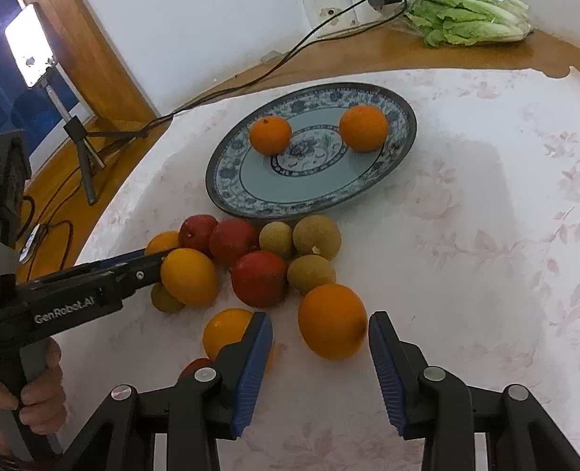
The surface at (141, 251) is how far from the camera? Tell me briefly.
0.204m or so.
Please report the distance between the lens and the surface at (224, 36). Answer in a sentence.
Its depth is about 0.425m.
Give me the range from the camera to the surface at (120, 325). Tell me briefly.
Around 0.205m.
